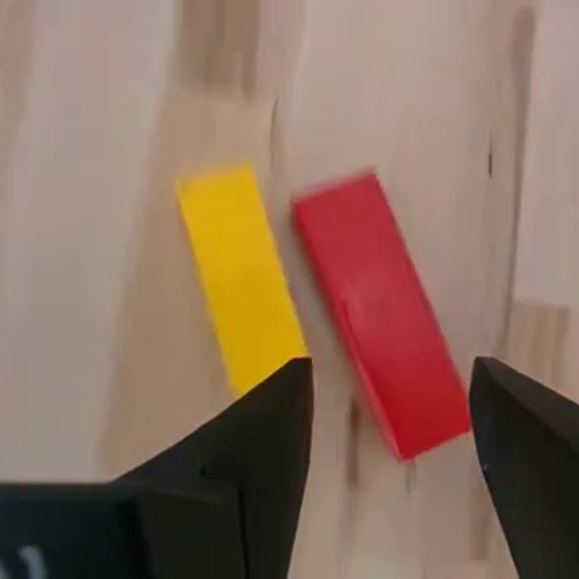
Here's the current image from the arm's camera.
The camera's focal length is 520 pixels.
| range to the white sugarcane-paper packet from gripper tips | White sugarcane-paper packet not visible |
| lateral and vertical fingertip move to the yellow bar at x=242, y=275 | Left by 4.1 cm and up by 0.5 cm |
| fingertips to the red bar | 5.5 cm |
